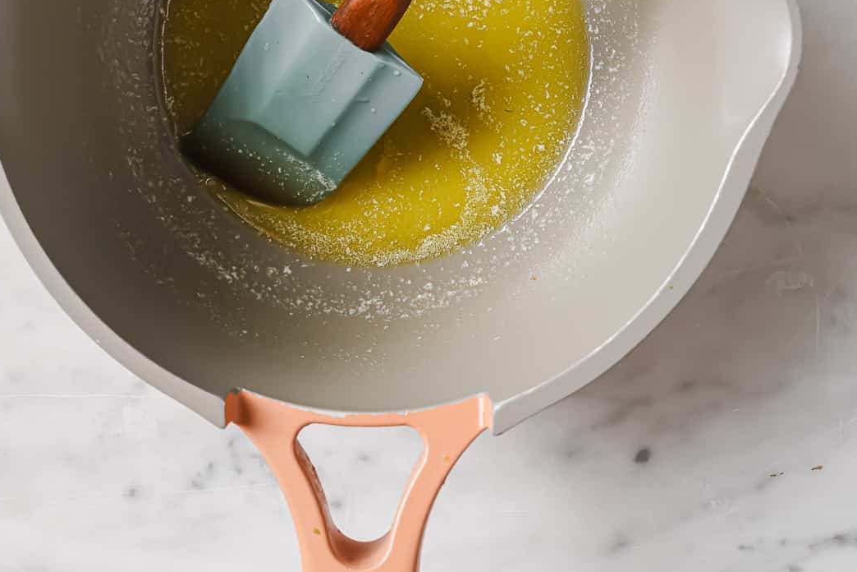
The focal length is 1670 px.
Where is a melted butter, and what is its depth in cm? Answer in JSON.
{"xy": [445, 35], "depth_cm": 55.0}
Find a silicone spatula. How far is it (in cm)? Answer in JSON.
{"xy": [348, 49], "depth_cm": 50.3}
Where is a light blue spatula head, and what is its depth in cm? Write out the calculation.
Position in the image: (300, 106)
Endpoints: (221, 177), (386, 43)
Span in pixels = sqrt((386 - 221)**2 + (177 - 43)**2) = 213 px
Physical span ~ 6.6 cm
Depth = focal length * physical span / span in pixels = 1670 * 6.6 / 213 = 51.7 cm
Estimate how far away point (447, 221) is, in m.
0.543
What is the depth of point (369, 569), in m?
0.438
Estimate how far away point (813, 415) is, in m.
0.527
